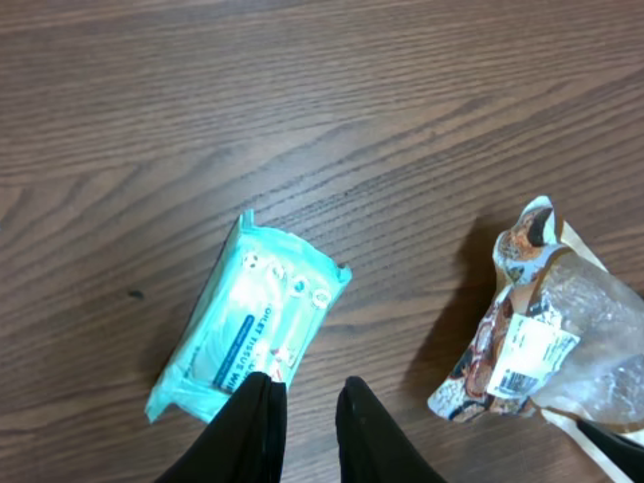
the crinkly green-and-blue plastic packet @ (275, 283) offset from gripper (L/R)	Left by 17 mm
